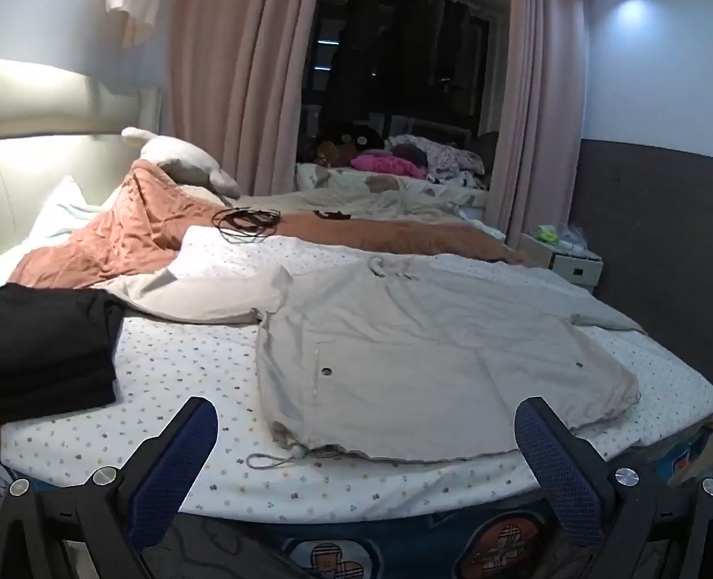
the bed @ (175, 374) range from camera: 46 centimetres
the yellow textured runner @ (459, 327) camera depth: Not in the image
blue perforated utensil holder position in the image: Not in view
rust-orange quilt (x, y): (128, 240)
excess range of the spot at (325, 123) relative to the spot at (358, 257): 133 centimetres
